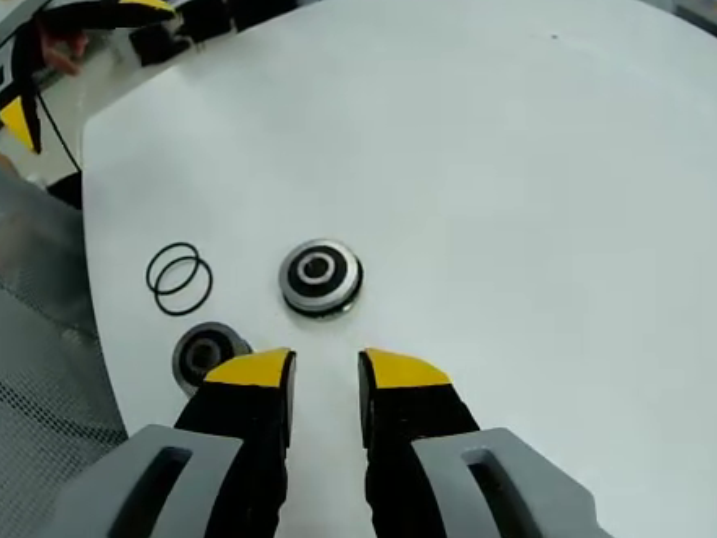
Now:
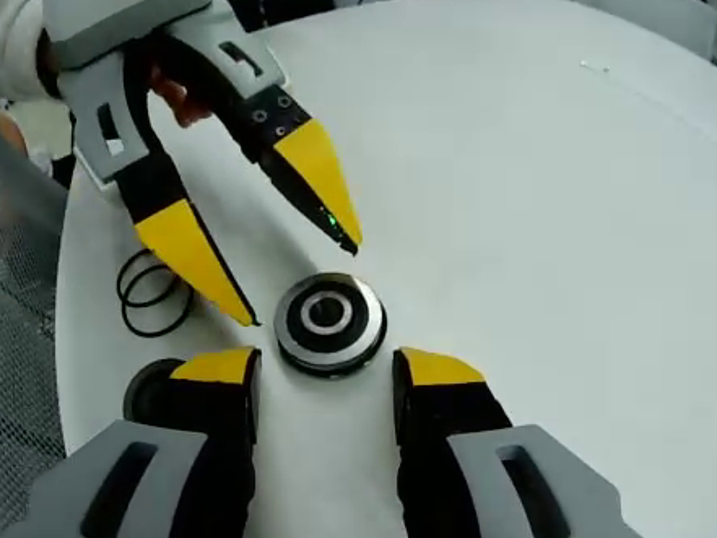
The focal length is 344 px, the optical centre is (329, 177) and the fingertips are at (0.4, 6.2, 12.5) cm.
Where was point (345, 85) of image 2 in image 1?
[315, 82]
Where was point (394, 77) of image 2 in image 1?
[358, 70]
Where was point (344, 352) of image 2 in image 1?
[331, 295]
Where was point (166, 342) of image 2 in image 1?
[195, 316]
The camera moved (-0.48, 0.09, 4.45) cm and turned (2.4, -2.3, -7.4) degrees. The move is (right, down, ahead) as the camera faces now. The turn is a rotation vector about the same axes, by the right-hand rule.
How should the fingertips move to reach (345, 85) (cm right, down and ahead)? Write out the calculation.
In image 1: (315, 82)
Lens distortion: small
Corrected for the turn = (315, 82) rotated by (-2.4, 2.3, 7.4) degrees = (340, 97)
Disparity in y = 97 - 85 = 12 px
Pixels from centre = 97 - 177 = -80 px
Depth = (focal length * move down - pixels from centre * move ahead) / disparity = (344 * 0.09 - (-80) * 4.45) / 12 = (30.96 - (-356)) / 12 = 386.96 / 12 = 32.2 cm
Right of the camera ~ 1.5 cm
Down from the camera ~ -8.8 cm
From the fingertips = (right, down, depth) - fingertips = (1.5, -8.8, 32.2) - (0.4, 6.2, 12.5) = (1.1, -15.0, 19.7) cm
Would closing now pinch that exact spot? no
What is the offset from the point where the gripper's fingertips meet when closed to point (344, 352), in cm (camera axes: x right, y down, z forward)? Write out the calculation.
In image 1: (331, 295)
Lens distortion: too large to triangulate
Estimated depth ~ 11.0 cm
Right of the camera ~ 0.5 cm
Down from the camera ~ 6.2 cm
From the fingertips = (right, down, depth) - fingertips = (0.5, 6.2, 11.0) - (0.4, 6.2, 12.5) = (0.1, 0.0, -1.5) cm
Would closing now pinch that exact spot? yes
